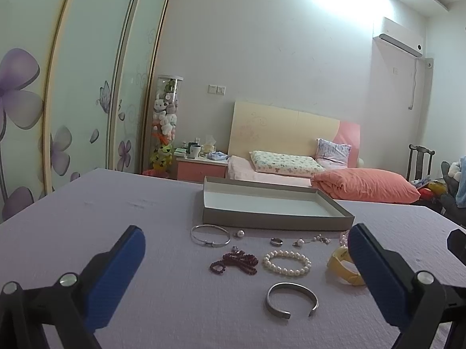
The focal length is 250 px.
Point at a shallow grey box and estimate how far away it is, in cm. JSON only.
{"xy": [273, 219], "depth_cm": 46.1}
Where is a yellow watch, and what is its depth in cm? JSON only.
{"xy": [340, 269], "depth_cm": 32.2}
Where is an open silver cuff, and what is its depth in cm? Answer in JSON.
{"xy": [291, 299], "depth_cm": 27.3}
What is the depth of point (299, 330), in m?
0.22
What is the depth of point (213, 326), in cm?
21.2
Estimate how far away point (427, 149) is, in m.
2.67
